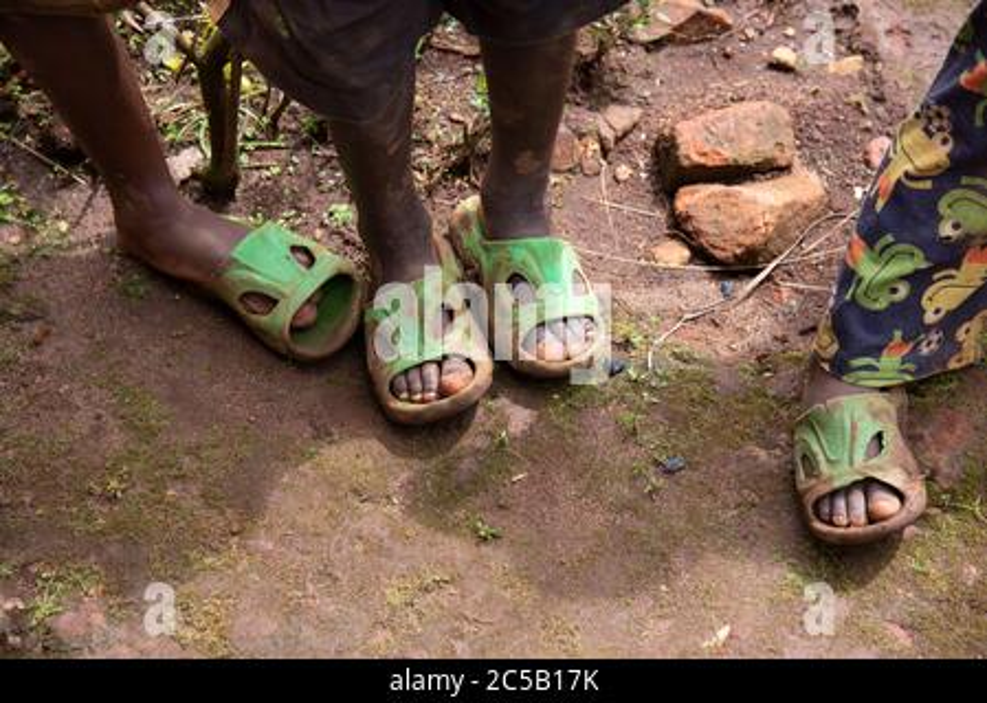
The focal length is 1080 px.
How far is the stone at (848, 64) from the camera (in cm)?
253.1
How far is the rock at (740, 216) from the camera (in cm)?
223.2
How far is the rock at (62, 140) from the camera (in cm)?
225.4
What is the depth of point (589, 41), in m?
2.48
